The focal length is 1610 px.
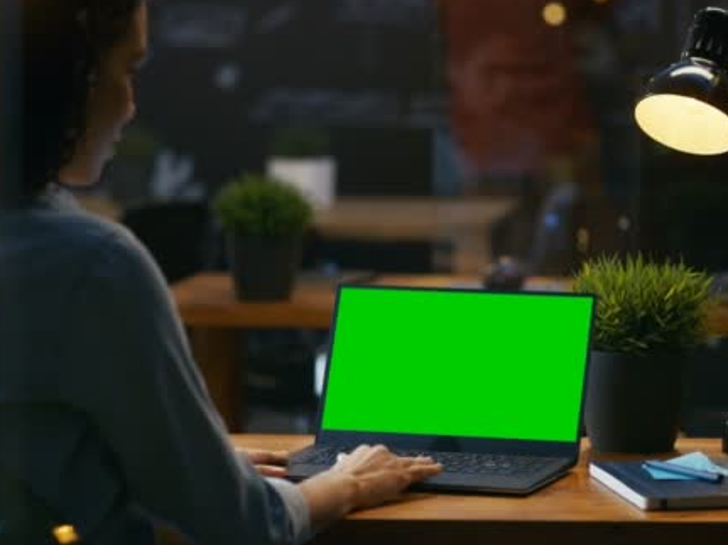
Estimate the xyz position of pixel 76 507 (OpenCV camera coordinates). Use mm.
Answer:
(-270, 220, 1518)

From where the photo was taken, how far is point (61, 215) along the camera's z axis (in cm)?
149

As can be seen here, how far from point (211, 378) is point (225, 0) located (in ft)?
9.55

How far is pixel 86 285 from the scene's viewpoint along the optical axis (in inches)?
57.3

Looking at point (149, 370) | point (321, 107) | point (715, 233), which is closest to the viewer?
point (149, 370)

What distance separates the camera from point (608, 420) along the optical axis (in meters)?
2.11

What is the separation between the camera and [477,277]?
4.71 metres

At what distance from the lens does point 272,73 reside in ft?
21.9

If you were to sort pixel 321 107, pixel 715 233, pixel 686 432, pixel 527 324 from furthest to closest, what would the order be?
pixel 321 107, pixel 715 233, pixel 686 432, pixel 527 324

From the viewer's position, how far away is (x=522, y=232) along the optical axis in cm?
577

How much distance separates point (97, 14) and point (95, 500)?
1.50ft

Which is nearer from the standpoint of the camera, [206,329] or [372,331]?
[372,331]

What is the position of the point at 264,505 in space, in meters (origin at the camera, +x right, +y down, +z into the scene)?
(-0.10, 0.23, 1.58)

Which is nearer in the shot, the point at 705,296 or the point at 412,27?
the point at 705,296

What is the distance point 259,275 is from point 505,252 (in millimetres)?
2075

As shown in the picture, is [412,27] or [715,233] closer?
[715,233]

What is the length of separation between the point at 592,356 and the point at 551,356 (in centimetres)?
9

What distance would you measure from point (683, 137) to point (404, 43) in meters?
4.44

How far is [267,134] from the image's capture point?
22.0ft

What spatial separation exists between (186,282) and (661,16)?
7.61 ft

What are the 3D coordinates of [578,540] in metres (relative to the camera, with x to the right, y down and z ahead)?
(0.23, 0.29, 1.75)

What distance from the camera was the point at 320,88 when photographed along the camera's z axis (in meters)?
6.63

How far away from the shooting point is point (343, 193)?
6.57 m
